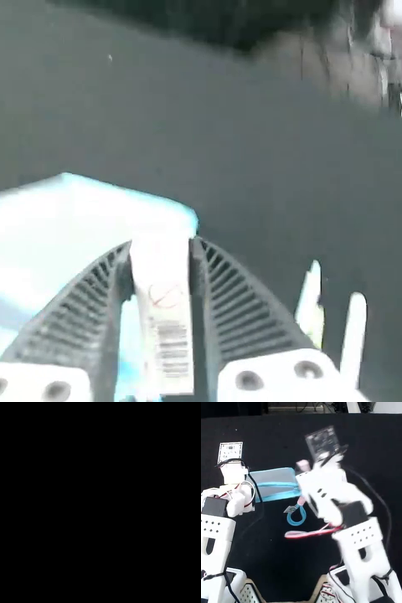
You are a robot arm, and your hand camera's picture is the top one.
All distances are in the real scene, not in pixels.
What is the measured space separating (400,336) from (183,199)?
0.21 metres

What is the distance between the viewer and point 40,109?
1.260ft

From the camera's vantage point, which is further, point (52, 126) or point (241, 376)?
point (52, 126)

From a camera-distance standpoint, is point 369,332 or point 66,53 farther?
point 66,53

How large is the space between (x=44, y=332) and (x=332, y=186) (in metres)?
0.32

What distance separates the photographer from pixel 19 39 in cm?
42.9

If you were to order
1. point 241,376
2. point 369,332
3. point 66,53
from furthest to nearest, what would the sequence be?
point 66,53, point 369,332, point 241,376

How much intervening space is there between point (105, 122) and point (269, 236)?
0.650 ft

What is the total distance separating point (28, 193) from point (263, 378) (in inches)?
12.17

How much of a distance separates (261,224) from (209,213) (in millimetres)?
47

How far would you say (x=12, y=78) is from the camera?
0.40 metres

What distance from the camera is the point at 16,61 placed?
1.355 feet

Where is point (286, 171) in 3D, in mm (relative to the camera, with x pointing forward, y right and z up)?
(368, 82, 29)

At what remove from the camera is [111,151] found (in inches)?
14.39

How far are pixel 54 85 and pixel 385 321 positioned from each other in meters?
0.38

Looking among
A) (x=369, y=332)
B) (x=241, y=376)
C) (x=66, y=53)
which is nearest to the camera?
(x=241, y=376)

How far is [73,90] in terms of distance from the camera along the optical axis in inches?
15.67

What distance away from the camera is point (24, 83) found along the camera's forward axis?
1.308 ft

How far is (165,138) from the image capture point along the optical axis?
376mm

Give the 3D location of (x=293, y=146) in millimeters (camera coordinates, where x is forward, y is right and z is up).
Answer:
(381, 92, 55)

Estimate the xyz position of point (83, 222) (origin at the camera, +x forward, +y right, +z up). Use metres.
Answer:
(0.321, -0.100, -0.019)

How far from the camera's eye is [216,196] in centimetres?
35.0
